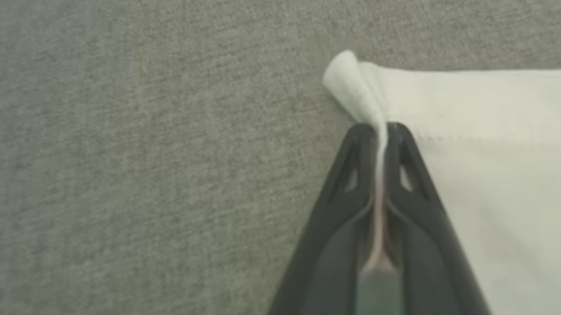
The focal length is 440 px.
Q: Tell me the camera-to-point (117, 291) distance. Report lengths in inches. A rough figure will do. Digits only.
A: 4
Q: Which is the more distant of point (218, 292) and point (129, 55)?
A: point (129, 55)
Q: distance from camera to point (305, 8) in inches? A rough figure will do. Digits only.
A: 4
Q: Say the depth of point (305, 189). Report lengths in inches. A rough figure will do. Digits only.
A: 4
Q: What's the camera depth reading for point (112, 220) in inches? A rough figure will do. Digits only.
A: 4
